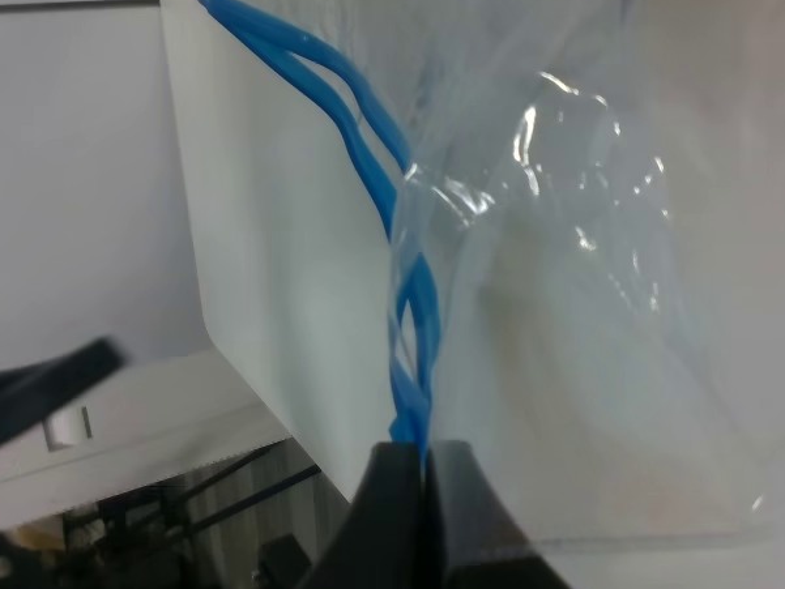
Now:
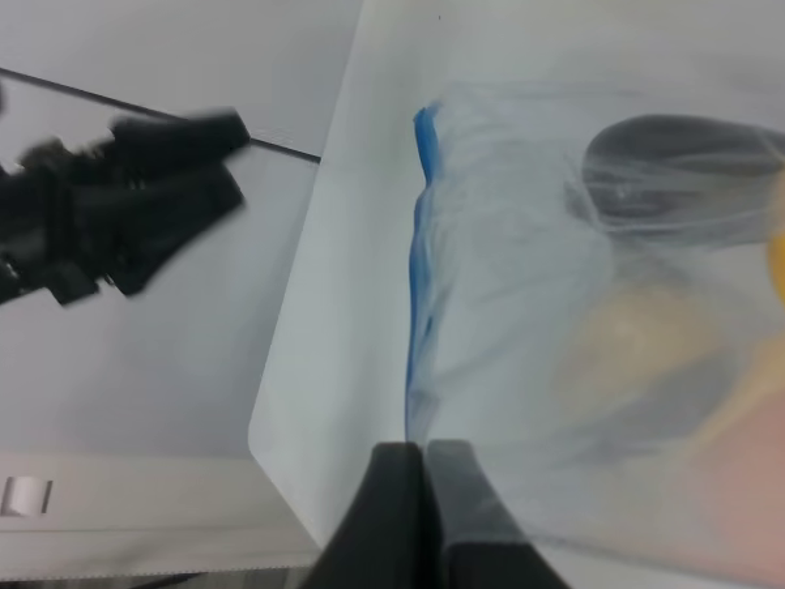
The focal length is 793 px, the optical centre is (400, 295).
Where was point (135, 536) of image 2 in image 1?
[188, 432]
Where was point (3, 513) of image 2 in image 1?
[52, 449]
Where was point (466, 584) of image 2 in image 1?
on the gripper
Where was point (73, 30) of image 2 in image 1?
out of view
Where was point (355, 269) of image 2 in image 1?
[222, 120]
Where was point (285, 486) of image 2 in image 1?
[243, 370]
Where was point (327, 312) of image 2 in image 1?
[217, 178]
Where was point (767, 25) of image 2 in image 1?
out of view
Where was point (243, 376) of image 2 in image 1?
[189, 265]
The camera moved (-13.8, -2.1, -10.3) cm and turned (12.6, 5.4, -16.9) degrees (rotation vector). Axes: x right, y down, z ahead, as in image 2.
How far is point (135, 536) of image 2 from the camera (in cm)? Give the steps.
Same point in image 1: (188, 432)
Lens distortion: small
With the camera's turn undone = (188, 432) rotated by (-12.6, -5.4, 16.9) degrees = (31, 539)
Parallax in x = 31 - 135 = -104 px
Pixels from centre = 31 - 400 = -369 px
Depth = (focal length · move right - pixels from centre · move ahead) / parallax = (793 · (-13.8) - (-369) · (-10.3)) / (-104) = (-10943.4 - 3800.7) / (-104) = -14744.1 / (-104) = 141.8 cm
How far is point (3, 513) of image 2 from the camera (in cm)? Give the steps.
Same point in image 1: (52, 449)
Lens distortion: small
With the camera's turn undone = (52, 449) rotated by (-12.6, -5.4, 16.9) degrees = (-125, 516)
Parallax in x = -125 - 3 = -128 px
Pixels from centre = -125 - 400 = -525 px
Depth = (focal length · move right - pixels from centre · move ahead) / parallax = (793 · (-13.8) - (-525) · (-10.3)) / (-128) = (-10943.4 - 5407.5) / (-128) = -16350.9 / (-128) = 127.7 cm
